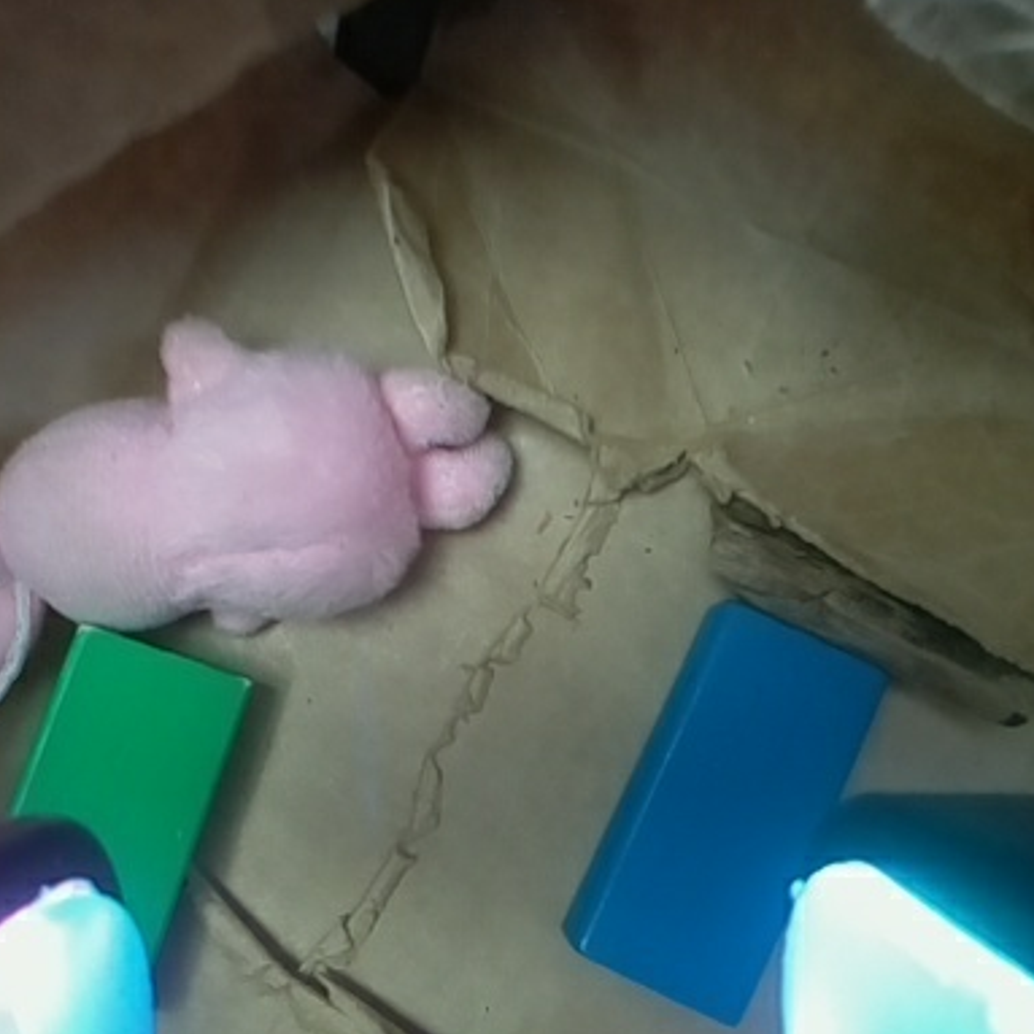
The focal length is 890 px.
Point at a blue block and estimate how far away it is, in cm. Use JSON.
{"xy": [681, 905], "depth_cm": 13.8}
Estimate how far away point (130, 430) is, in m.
0.133
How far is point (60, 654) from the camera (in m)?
0.149
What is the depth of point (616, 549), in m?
0.157
